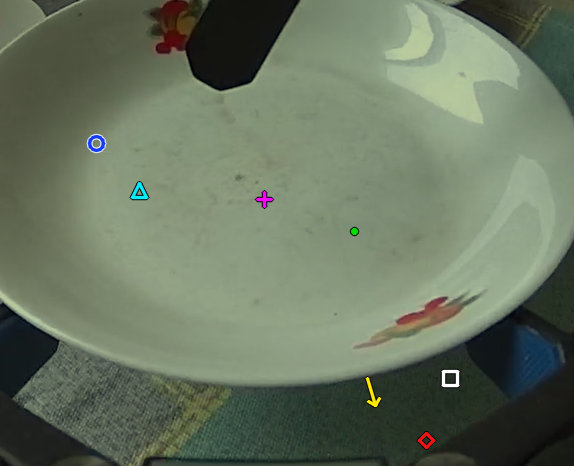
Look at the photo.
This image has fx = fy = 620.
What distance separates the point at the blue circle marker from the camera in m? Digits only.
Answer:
0.182
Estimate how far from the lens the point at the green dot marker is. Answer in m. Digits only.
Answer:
0.163
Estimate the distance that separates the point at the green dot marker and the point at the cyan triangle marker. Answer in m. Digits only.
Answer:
0.061
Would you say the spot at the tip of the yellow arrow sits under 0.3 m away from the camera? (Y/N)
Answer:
Y
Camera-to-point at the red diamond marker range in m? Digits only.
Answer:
0.184
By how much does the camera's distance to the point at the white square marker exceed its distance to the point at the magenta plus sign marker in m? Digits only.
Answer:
0.027
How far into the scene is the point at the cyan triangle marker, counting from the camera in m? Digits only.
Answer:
0.172
